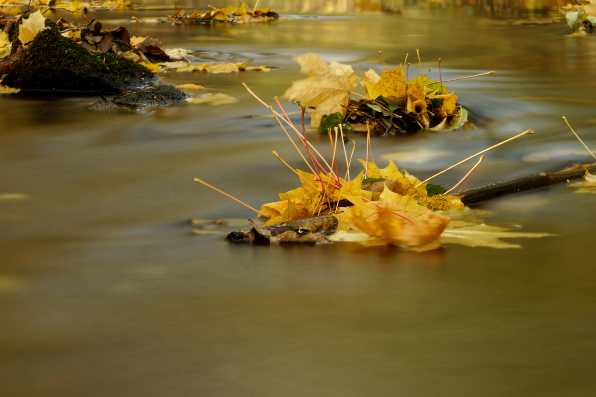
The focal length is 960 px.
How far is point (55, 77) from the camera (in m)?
2.145
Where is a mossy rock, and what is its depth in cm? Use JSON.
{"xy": [145, 98], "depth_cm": 202.3}
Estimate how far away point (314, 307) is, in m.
1.013
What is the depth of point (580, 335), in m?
0.963
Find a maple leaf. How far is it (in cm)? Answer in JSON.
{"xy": [486, 236], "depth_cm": 116.1}
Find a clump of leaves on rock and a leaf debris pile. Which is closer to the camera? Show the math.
Clump of leaves on rock: pixel (377, 100), depth: about 173.6 cm
Leaf debris pile: pixel (359, 200), depth: about 113.6 cm
Compare the depths: 113.6 < 173.6
Answer: leaf debris pile
